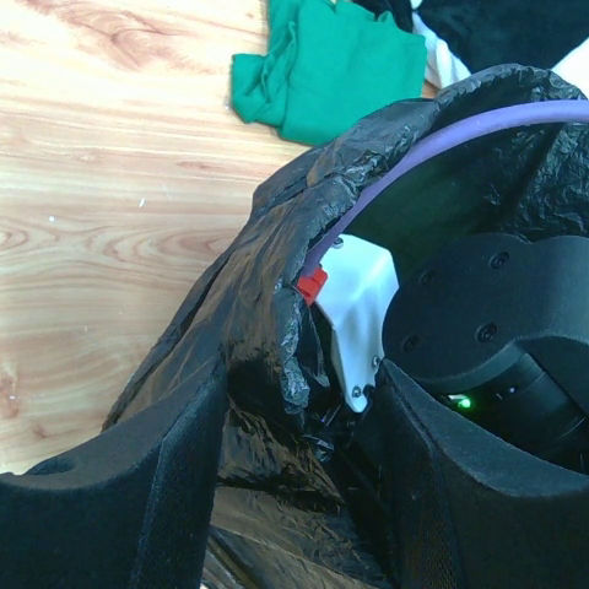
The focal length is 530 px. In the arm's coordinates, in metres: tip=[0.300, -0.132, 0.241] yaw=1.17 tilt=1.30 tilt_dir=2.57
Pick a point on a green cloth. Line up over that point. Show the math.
Green cloth: at (339, 66)
Where the gripper would land: (119, 441)
Offset right in the picture ≈ 0.138 m
Offset up in the picture ≈ 0.341 m
Picture right, in the arm's axes = (cos(yaw), sin(yaw)) = (cos(1.17), sin(1.17)) = (0.390, 0.921)
Picture up, in the arm's axes = (-sin(yaw), cos(yaw)) = (-0.921, 0.390)
Move = offset right · picture right + offset up · picture up = 0.138 · (0.390, 0.921) + 0.341 · (-0.921, 0.390) = (-0.260, 0.260) m
Target = tip + move = (0.300, -0.132) + (-0.260, 0.260) = (0.040, 0.128) m
Distance to move = √((-0.260)² + 0.260²) = 0.368 m
Lined up already (within 0.02 m)? 0.368 ≥ 0.02, so no
